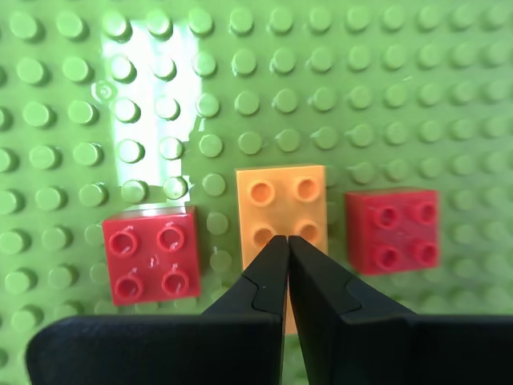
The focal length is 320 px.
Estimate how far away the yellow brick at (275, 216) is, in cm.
12.0
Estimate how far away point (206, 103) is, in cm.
12.8
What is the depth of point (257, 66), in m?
0.130
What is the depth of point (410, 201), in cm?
12.4
